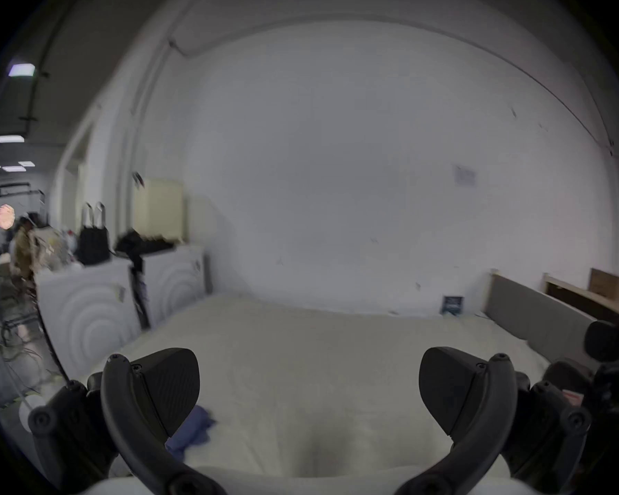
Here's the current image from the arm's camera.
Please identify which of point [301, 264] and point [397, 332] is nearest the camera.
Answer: Measured from the camera, the closer of point [301, 264] and point [397, 332] is point [397, 332].
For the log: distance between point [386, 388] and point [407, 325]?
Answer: The distance of point [386, 388] from point [407, 325] is about 661 mm.
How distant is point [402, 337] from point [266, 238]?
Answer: A straight line from point [266, 238] to point [402, 337] would be 1089 mm long.
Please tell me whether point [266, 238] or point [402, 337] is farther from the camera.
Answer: From the camera's viewpoint, the farther of point [266, 238] and point [402, 337] is point [266, 238].
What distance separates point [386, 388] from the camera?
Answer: Looking through the camera, point [386, 388] is about 560 mm away.
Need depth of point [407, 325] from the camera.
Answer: The depth of point [407, 325] is 1114 mm.
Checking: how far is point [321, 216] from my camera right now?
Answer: The distance between the lens and point [321, 216] is 1280 mm.
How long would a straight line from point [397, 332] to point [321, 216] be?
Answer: Straight-line distance, point [397, 332] to point [321, 216]: 874 mm.
